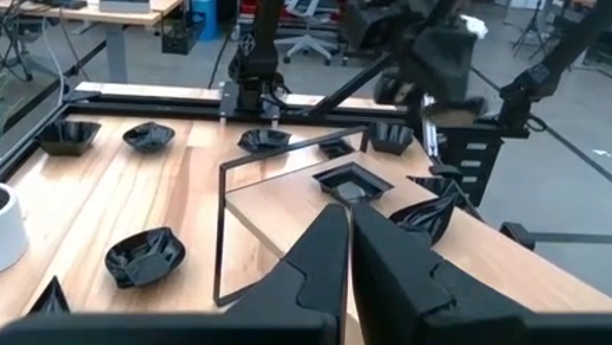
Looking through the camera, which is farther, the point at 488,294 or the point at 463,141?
the point at 463,141

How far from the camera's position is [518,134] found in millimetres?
1020

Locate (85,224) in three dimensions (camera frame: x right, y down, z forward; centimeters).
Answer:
(-29.7, 7.0, 61.1)

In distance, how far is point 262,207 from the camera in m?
0.437

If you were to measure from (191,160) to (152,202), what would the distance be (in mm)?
133

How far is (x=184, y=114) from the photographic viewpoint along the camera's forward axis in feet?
3.034

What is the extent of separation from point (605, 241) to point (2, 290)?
2450 millimetres

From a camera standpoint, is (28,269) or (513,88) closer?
(28,269)

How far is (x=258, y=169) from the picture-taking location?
774 mm

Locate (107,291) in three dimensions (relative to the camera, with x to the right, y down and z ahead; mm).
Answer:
(-223, 133, 514)

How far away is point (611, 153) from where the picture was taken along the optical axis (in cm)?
301.8

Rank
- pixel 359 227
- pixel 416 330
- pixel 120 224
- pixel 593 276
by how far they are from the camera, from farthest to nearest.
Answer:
1. pixel 593 276
2. pixel 120 224
3. pixel 359 227
4. pixel 416 330

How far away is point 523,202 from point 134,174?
2.199 metres

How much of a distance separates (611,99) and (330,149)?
4.202 meters

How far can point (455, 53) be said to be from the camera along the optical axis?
40.7 cm

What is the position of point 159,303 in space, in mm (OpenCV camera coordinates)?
(-162, 145, 505)

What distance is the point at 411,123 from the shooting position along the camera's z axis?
959 mm

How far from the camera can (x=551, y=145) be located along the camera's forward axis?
3062mm

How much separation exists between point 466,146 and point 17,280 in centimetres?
87.0

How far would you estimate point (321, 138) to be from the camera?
0.825m

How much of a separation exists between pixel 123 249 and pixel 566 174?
2835mm

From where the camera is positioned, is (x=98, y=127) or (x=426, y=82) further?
(x=98, y=127)

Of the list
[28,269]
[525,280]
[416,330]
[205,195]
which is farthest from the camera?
[205,195]
